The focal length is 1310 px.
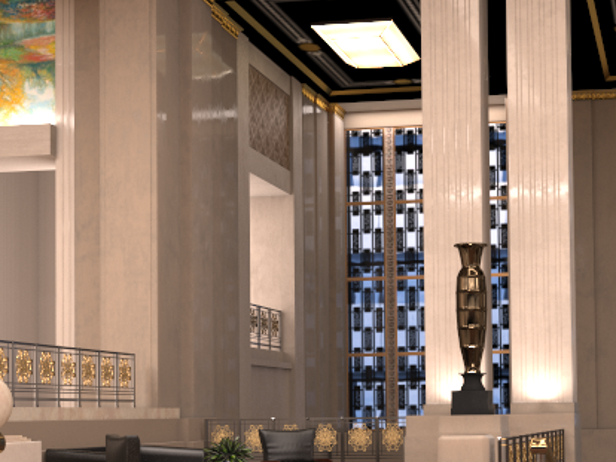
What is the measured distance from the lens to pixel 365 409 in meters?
22.9

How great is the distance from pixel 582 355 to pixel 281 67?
22.0 ft

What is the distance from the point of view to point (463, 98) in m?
15.5

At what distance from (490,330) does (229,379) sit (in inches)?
154

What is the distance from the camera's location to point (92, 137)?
16762mm

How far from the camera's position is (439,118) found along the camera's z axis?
613 inches

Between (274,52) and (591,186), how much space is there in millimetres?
5719

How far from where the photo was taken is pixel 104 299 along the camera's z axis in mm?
15680

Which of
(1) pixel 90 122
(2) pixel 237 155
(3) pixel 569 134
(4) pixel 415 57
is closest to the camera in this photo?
(3) pixel 569 134

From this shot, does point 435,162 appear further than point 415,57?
No

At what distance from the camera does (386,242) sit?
23.1m

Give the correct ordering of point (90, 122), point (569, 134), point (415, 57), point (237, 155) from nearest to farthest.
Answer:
point (569, 134), point (90, 122), point (237, 155), point (415, 57)

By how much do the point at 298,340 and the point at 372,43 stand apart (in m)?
4.84

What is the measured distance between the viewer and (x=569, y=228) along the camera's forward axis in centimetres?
1497

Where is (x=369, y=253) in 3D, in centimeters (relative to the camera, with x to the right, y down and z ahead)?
(109, 40, 2321)

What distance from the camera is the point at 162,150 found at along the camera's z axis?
627 inches

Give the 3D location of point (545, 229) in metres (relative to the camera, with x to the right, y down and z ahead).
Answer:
(2.74, -0.03, 15.05)

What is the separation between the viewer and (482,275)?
13853 mm

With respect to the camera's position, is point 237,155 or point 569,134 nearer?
point 569,134

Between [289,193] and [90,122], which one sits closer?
[90,122]

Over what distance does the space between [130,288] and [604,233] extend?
9142mm

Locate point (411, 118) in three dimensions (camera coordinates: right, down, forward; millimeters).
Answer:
(1828, -1977, 23283)

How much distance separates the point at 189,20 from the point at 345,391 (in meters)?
8.53
